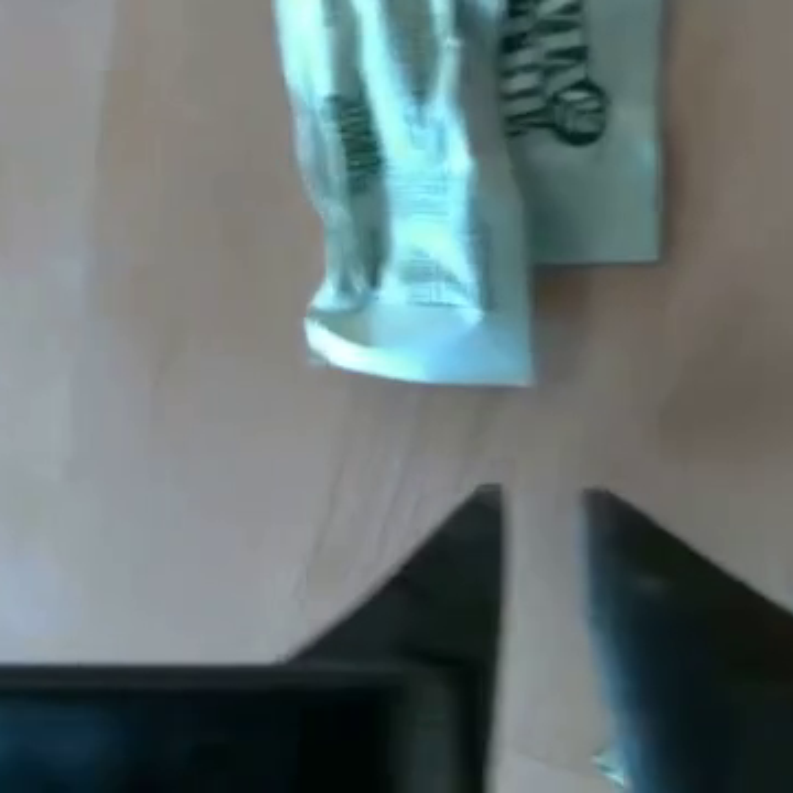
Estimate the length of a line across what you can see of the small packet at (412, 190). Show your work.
Physical span ≈ 2.9 cm
Edges: (313, 200), (511, 182)
Span in pixels = √((511 - 313)² + (200 - 182)²) = 199 px
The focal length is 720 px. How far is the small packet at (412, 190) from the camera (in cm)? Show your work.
Depth = focal length × physical span / span in pixels = 720 × 2.9 / 199 = 10.5 cm
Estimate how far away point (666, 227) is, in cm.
10.1
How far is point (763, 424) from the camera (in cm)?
10.8
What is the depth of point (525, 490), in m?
0.117
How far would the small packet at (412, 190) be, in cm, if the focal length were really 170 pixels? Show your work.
Depth = focal length × physical span / span in pixels = 170 × 2.9 / 199 = 2.5 cm
